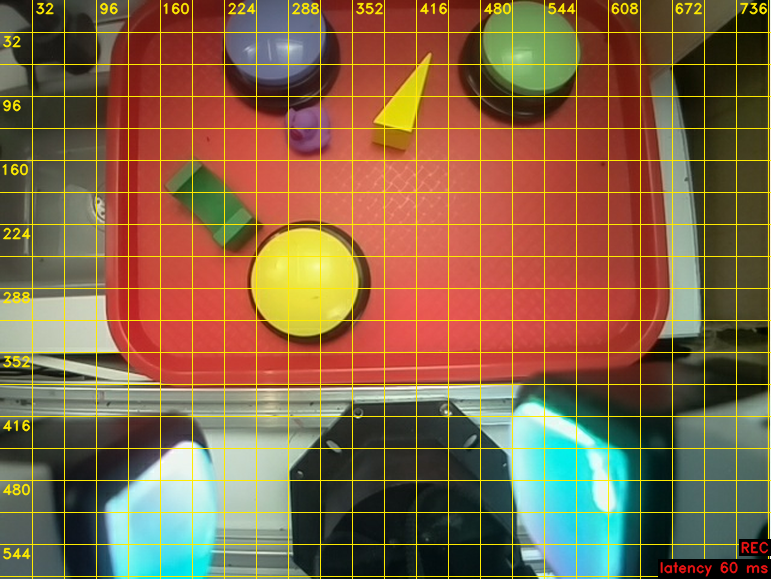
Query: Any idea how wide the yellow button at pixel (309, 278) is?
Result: The span of the yellow button at pixel (309, 278) from edge to edge is 0.079 m.
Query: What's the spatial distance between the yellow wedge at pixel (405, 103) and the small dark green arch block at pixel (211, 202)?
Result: Measured in 3D, the distance from the yellow wedge at pixel (405, 103) to the small dark green arch block at pixel (211, 202) is 0.149 m.
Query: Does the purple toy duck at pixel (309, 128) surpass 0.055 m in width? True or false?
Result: false
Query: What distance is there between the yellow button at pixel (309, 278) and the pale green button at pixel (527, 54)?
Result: Measured in 3D, the distance from the yellow button at pixel (309, 278) to the pale green button at pixel (527, 54) is 0.211 m.
